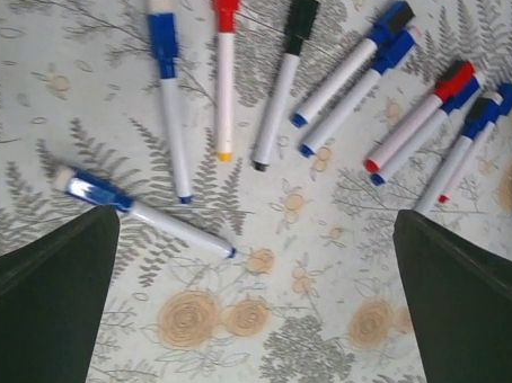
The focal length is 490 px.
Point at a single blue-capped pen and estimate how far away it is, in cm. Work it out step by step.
Location: (141, 211)
Endpoints: (55, 174), (232, 245)
Size in pixels = √((232 - 55)² + (245 - 174)²) = 191 px
True size ≈ 10.9 cm
Depth = focal length × true size / size in pixels = 490 × 10.9 / 191 = 28.0 cm
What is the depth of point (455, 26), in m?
0.341
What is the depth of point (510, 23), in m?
0.364
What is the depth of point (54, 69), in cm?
23.8
